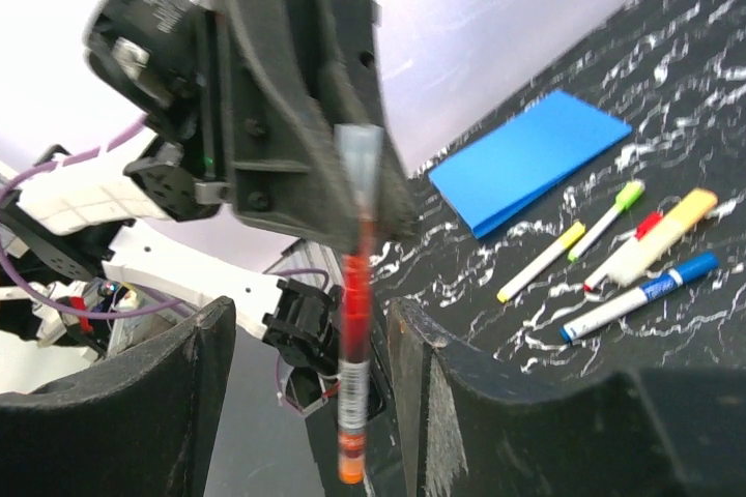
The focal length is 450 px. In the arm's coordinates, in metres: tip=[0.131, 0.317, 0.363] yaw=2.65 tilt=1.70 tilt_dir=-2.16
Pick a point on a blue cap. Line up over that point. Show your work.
Blue cap: at (699, 264)
Where the gripper would land: (348, 339)
Error right in the image ≈ 0.179 m
Error up in the image ≈ 0.184 m
Image right, in the arm's axes = (cos(yaw), sin(yaw)) = (cos(2.65), sin(2.65)) = (-0.882, 0.472)
Image up, in the arm's axes = (-sin(yaw), cos(yaw)) = (-0.472, -0.882)
Move = error right × image right + error up × image up = 0.179 × (-0.882, 0.472) + 0.184 × (-0.472, -0.882) = (-0.245, -0.078) m
New position = tip + move = (0.131, 0.317) + (-0.245, -0.078) = (-0.114, 0.239) m
Distance to move = √((-0.245)² + (-0.078)²) = 0.257 m
Lined up before the move (within 0.02 m)? 0.257 ≥ 0.02, so no
